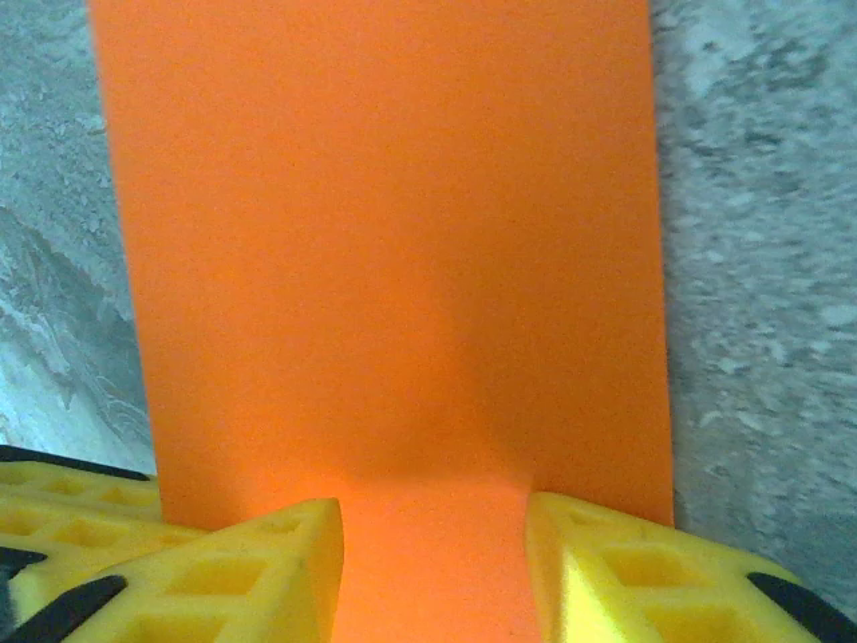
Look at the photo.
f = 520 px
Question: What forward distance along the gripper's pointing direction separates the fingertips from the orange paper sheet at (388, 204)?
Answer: 0.8 in

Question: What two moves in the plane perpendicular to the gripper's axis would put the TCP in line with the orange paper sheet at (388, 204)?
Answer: 0.3 in left / 2.0 in up

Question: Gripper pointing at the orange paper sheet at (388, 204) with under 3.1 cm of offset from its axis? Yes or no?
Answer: no

